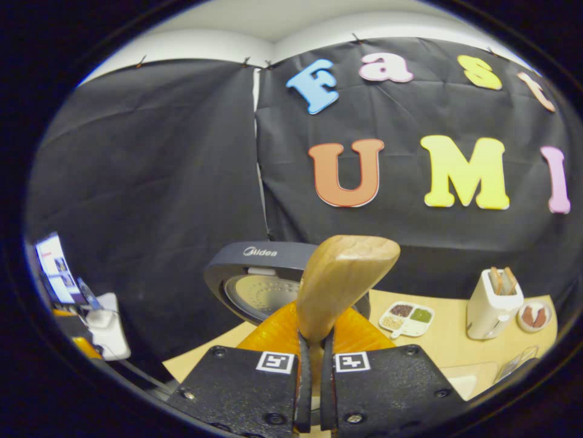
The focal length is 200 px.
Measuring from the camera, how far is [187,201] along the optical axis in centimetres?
82.3

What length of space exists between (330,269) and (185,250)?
0.941m

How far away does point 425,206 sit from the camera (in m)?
0.574

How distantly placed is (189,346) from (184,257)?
66.1cm

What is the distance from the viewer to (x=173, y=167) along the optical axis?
0.745 meters

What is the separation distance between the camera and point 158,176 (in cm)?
69.8

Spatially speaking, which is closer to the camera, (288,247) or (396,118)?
(288,247)

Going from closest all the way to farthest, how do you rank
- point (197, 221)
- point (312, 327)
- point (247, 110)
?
point (312, 327) < point (247, 110) < point (197, 221)

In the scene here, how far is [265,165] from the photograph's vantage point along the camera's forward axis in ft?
2.662

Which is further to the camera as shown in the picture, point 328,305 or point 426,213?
point 426,213

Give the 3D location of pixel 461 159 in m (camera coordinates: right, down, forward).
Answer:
(0.605, -0.255, 0.459)

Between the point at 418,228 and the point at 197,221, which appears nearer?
the point at 418,228

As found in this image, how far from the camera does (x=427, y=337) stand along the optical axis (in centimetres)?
33.4

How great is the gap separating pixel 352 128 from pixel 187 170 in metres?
0.768

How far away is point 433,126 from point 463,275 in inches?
25.96

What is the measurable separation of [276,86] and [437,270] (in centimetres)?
117.2

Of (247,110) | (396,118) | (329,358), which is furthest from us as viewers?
(247,110)

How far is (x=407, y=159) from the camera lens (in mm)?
588

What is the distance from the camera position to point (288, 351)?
7.6 cm

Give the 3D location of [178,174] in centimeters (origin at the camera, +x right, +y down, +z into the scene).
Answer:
(-53.6, -23.5, 77.1)

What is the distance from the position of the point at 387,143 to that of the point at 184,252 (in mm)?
1044

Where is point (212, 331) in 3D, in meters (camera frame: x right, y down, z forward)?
(-0.497, 0.752, 0.906)

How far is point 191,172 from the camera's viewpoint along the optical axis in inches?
32.13
